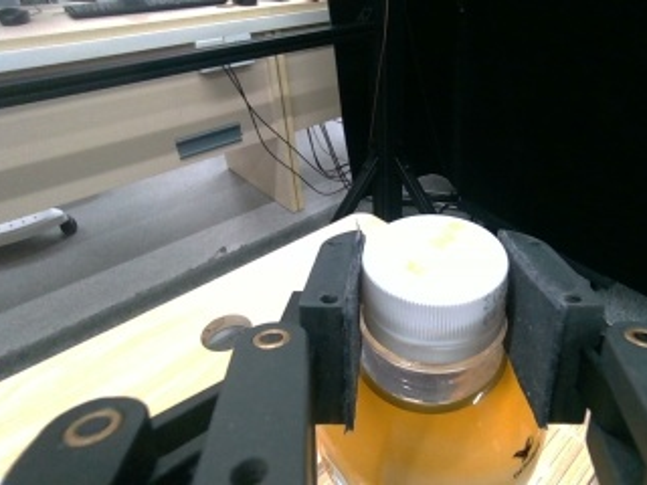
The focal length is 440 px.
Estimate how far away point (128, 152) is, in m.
1.26
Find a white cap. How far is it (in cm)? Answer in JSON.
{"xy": [435, 263], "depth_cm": 8.3}
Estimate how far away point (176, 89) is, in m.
1.27
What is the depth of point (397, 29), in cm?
123.0
